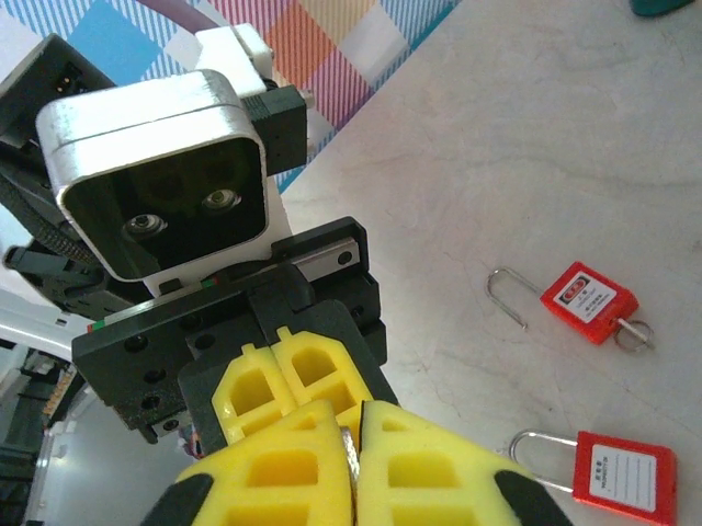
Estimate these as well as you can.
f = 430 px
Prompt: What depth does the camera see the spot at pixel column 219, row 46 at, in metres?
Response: Close to 0.11 metres.

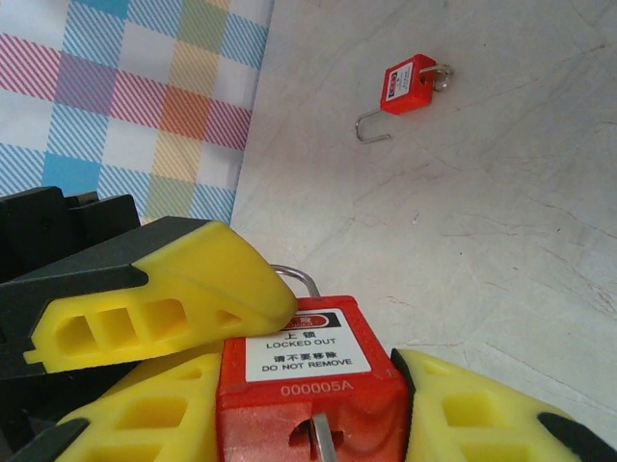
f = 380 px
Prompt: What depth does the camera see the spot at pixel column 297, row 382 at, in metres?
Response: Close to 0.08 metres.

